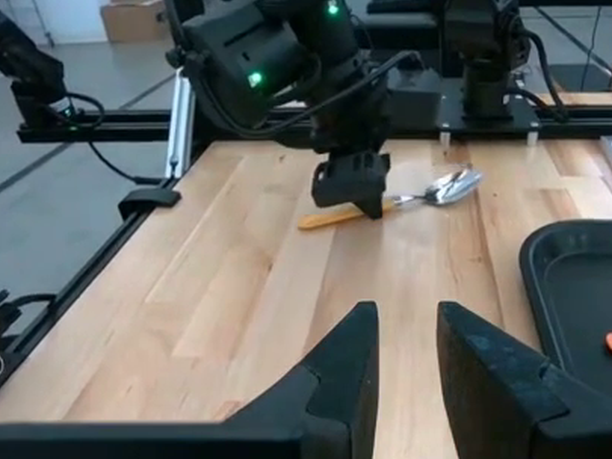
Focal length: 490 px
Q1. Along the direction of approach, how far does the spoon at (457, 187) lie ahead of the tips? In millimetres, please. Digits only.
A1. 390

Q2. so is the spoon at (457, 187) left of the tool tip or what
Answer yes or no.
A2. no

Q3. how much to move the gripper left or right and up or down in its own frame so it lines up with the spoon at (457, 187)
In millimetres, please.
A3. 80 to the right, then 76 down

